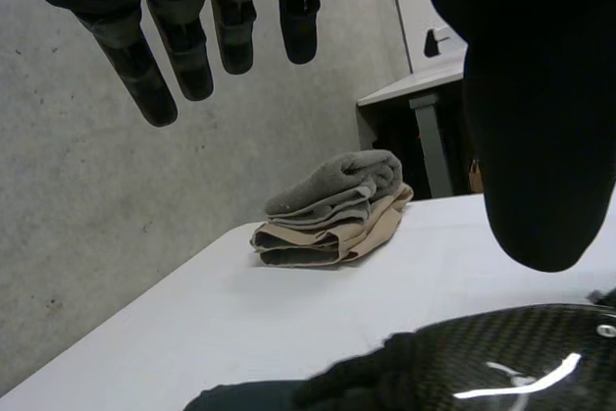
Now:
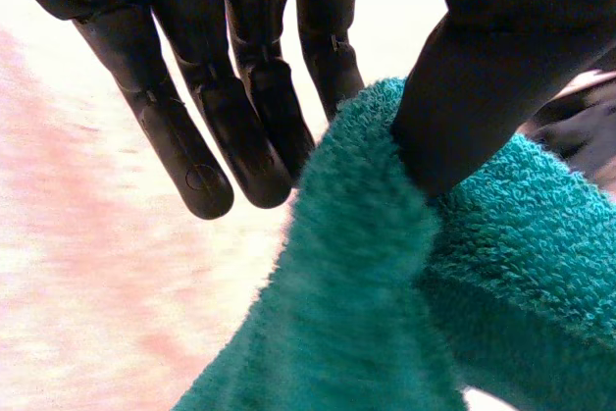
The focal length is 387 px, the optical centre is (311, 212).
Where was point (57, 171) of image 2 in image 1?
out of view
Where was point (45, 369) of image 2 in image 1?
out of view
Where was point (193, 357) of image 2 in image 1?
out of view
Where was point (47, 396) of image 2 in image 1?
out of view
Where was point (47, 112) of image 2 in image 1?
out of view
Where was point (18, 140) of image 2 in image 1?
out of view
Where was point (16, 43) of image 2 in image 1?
out of view
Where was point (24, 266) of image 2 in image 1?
out of view
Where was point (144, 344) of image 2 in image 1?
out of view
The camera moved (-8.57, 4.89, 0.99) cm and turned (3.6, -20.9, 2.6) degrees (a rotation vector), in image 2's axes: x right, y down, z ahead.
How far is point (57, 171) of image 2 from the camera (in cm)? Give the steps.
Same point in image 1: out of view, so can't triangulate
Depth ≈ 51.0 cm
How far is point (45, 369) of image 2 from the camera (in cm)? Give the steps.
Same point in image 1: out of view, so can't triangulate
Depth ≈ 46.5 cm
